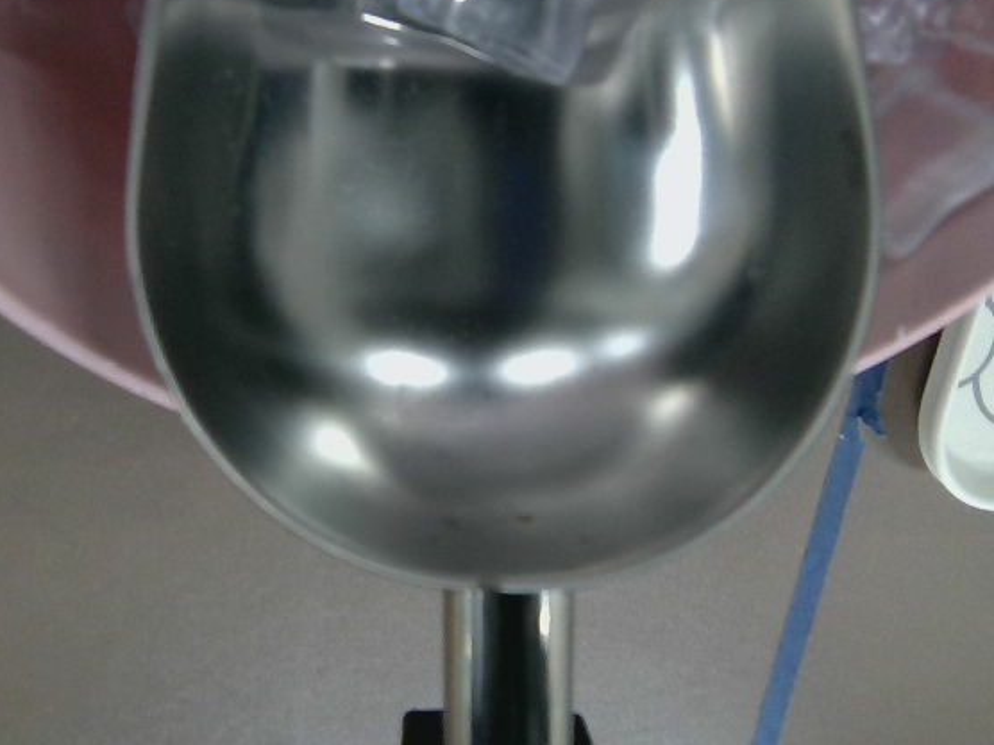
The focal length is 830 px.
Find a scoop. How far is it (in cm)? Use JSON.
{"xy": [499, 326], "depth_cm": 13.4}
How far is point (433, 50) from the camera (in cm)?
14.1
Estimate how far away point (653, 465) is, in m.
0.12
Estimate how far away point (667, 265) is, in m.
0.13
